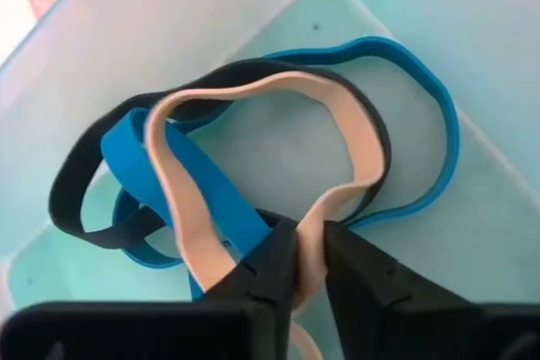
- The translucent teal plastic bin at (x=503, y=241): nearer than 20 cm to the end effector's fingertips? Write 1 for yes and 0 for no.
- 1
